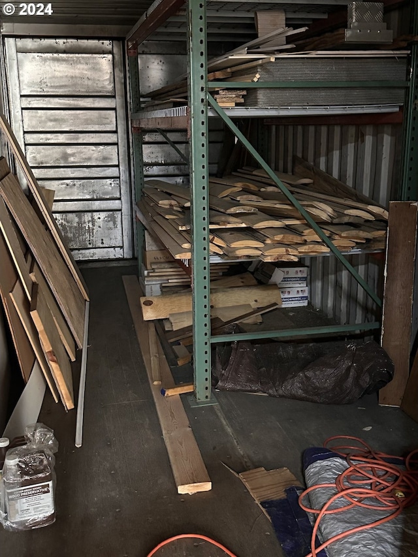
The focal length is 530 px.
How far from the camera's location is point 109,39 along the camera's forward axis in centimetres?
749

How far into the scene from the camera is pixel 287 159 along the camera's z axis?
6391mm

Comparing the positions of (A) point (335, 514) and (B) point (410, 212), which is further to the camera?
(B) point (410, 212)

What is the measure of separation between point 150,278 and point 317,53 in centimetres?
315

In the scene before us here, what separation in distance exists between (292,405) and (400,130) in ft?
7.50

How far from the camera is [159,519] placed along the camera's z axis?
2.75m

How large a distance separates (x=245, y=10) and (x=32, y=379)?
11.9 ft

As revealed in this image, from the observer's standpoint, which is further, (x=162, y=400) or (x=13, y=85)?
(x=13, y=85)

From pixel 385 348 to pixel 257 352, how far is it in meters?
0.99

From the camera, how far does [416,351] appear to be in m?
3.85

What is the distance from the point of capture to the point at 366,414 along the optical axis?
378 centimetres

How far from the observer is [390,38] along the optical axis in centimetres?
361

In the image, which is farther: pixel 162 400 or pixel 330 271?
pixel 330 271

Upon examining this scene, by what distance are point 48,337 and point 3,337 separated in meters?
0.50

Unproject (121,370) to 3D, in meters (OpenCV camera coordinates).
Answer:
(-0.75, 0.79, 4.55)

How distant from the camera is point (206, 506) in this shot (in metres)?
2.85

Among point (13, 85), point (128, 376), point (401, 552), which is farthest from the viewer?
point (13, 85)

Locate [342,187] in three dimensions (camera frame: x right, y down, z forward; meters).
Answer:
(1.20, -0.82, 4.79)

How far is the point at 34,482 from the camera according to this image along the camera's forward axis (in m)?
2.66

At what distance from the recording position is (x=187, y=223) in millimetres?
4461

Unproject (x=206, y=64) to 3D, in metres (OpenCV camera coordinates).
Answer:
(-0.02, -1.35, 3.36)

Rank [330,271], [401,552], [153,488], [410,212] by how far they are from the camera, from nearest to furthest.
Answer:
[401,552], [153,488], [410,212], [330,271]

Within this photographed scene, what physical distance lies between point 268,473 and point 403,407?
4.29 ft
